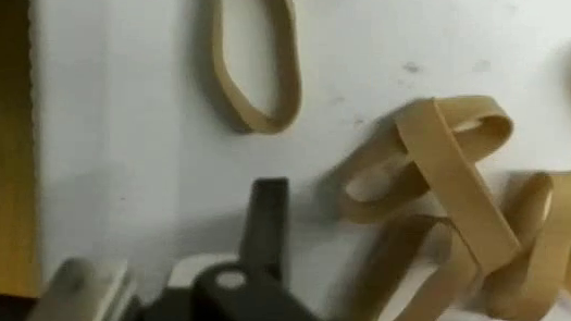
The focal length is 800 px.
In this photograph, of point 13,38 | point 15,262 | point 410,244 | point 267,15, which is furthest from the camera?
point 15,262

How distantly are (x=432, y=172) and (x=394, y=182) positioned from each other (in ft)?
0.076

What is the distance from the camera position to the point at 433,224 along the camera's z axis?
24.4 centimetres

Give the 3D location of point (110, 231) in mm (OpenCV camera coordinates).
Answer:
(-53, 22, 250)

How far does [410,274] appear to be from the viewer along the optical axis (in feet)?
0.828

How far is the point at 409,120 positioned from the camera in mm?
228

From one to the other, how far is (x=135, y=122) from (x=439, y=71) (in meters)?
0.091

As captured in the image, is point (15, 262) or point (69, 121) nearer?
point (69, 121)

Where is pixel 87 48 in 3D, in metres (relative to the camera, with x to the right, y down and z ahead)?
(-0.056, -0.032, 0.229)

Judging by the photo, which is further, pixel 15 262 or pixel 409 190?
pixel 15 262

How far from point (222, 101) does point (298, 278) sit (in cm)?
6.4

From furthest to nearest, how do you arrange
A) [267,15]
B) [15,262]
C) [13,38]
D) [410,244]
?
[15,262] → [13,38] → [410,244] → [267,15]

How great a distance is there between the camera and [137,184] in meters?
0.245

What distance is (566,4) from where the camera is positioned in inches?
8.81

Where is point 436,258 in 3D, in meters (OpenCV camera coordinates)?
(0.048, 0.031, 0.249)

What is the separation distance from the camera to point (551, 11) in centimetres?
22.5

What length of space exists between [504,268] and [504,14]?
76 millimetres

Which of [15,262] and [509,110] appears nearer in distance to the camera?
[509,110]

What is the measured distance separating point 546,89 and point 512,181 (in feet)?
0.100

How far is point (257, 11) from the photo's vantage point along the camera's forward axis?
0.227 metres

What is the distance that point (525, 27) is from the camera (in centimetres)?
22.7

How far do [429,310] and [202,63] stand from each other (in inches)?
3.98

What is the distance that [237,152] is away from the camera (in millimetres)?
243
